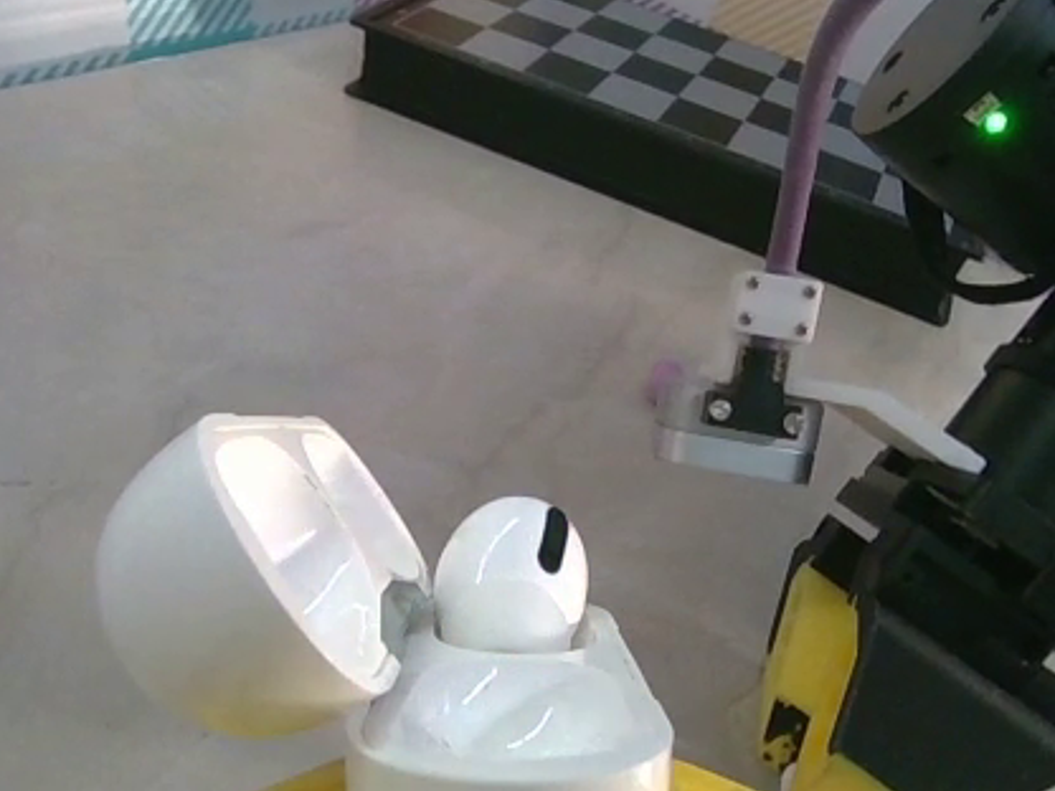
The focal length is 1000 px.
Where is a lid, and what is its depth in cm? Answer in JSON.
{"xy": [254, 548], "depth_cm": 5.5}
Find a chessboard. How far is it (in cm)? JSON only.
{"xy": [589, 84], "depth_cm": 54.3}
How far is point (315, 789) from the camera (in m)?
0.077
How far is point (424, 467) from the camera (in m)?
0.368
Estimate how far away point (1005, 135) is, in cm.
22.2
